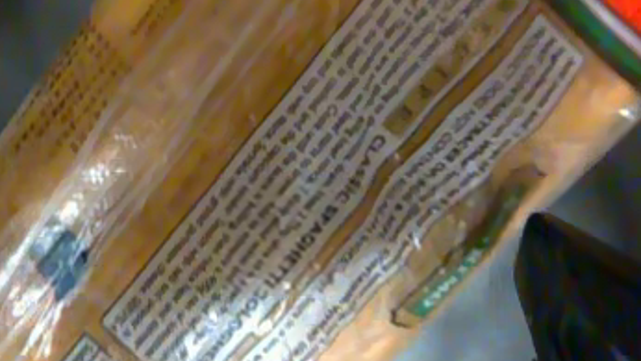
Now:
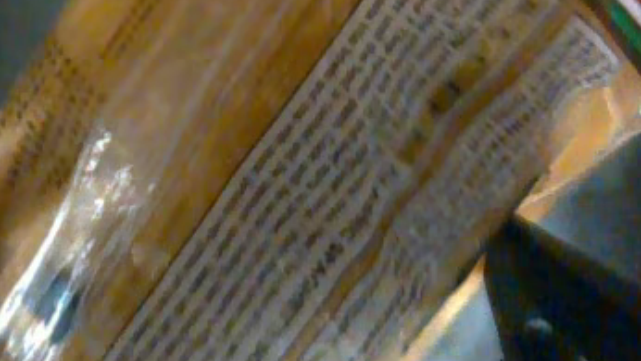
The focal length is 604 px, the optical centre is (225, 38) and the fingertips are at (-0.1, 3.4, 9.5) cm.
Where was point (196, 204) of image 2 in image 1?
[211, 165]
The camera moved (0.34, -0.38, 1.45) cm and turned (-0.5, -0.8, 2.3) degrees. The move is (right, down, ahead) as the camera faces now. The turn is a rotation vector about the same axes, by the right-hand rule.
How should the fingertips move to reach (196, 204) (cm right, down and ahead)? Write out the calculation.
Same point in image 1: (211, 165)
Lens distortion: small
Corrected for the turn = (211, 165) rotated by (0.5, 0.8, -2.3) degrees = (224, 160)
Disparity in y = 160 - 204 = -44 px
Pixels from centre = 160 - 38 = 122 px
Depth = (focal length · move down - pixels from centre · move ahead) / disparity = (604 · (-0.38) - 122 · 1.45) / (-44) = (-229.52 - 176.9) / (-44) = -406.42 / (-44) = 9.2 cm
Right of the camera = (x - centre x) · depth / focal length = (196 - 225) · 9.2 / 604 = -0.4 cm
Down from the camera = (y - centre y) · depth / focal length = (204 - 38) · 9.2 / 604 = 2.5 cm
From the fingertips = (right, down, depth) - fingertips = (-0.4, 2.5, 9.2) - (-0.1, 3.4, 9.5) = (-0.3, -0.9, -0.3) cm
Would the fingertips close on that exact spot? yes
